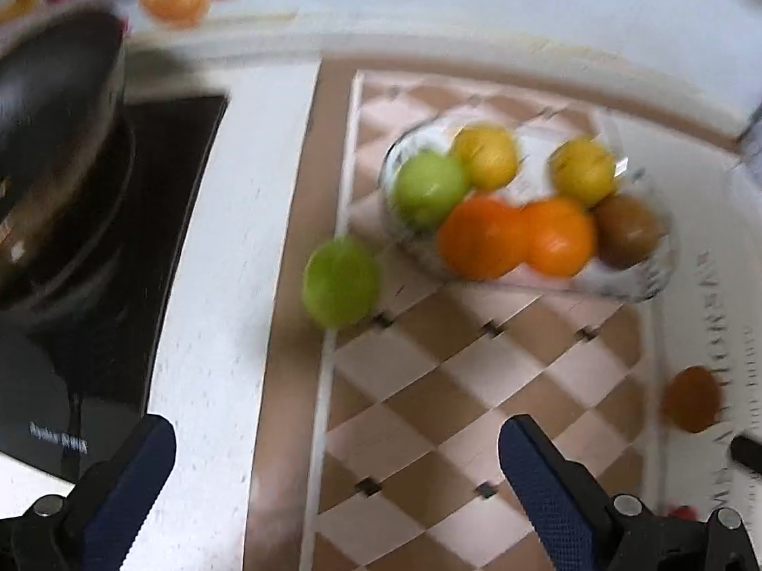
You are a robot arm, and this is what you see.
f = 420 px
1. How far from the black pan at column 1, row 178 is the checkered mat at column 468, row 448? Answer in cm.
about 49.9 centimeters
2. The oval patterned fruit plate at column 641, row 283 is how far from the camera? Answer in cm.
about 28.7 centimeters
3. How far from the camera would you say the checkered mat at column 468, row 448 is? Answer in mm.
about 275 millimeters
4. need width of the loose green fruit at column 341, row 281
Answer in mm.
about 61 millimeters
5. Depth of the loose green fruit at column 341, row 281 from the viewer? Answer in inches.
about 10.7 inches
